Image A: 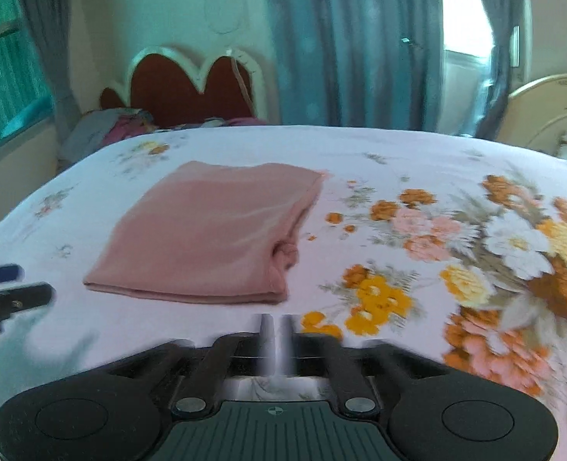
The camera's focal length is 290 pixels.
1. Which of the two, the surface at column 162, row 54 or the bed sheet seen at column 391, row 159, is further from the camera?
The surface at column 162, row 54.
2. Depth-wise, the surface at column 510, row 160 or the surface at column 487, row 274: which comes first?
The surface at column 487, row 274.
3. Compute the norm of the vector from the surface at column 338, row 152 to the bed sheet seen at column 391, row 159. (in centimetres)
9.9 cm.
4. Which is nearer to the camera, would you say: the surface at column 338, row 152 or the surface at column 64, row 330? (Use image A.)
The surface at column 64, row 330.
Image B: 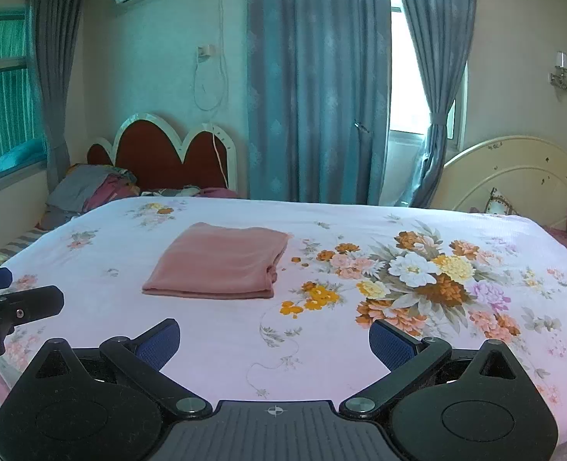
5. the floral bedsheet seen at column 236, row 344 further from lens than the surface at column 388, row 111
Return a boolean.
False
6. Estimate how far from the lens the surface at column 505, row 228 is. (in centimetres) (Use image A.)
30.0 cm.
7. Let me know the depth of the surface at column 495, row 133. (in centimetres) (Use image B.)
137.1 cm.
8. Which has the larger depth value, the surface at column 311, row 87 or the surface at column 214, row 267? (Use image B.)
The surface at column 311, row 87.
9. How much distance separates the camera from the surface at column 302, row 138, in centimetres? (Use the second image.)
161.9 cm.
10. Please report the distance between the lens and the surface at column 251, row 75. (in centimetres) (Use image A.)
139.4 cm.
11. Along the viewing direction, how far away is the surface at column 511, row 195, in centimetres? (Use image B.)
140.8 cm.
